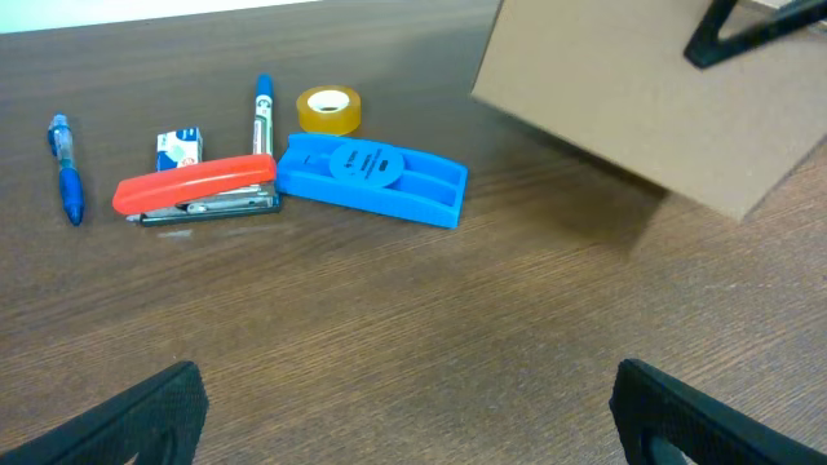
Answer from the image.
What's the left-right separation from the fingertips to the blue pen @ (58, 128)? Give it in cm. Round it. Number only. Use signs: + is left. 28
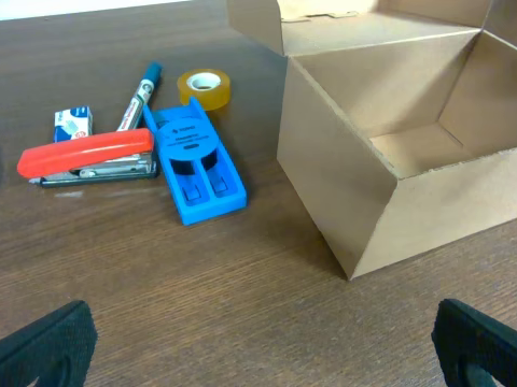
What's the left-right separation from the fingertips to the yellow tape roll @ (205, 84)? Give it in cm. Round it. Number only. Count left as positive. 7
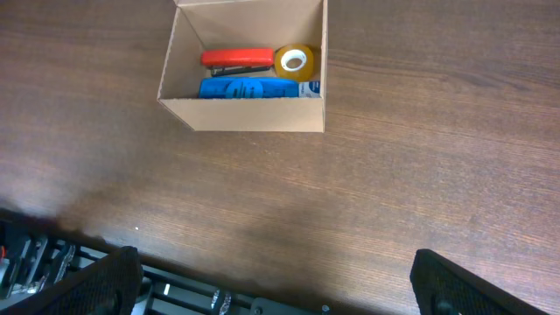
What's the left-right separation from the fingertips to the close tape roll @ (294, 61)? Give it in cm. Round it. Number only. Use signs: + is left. -2
